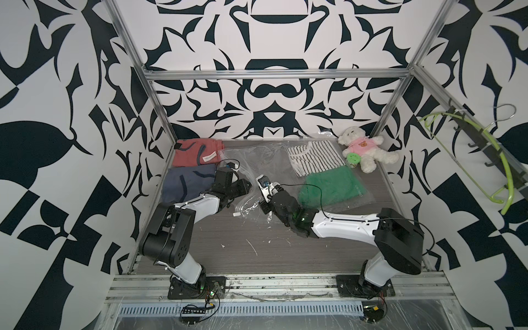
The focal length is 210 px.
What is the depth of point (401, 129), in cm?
102.0
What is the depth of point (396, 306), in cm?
71.9
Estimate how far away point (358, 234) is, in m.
0.496
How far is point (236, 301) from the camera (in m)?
0.730
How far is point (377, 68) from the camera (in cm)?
93.5
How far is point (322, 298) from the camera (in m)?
0.736
